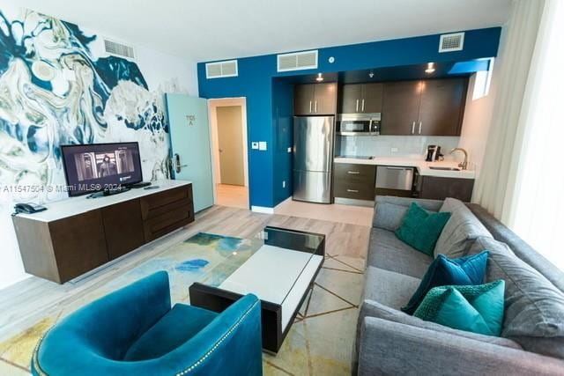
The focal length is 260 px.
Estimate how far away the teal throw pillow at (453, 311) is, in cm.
106.5
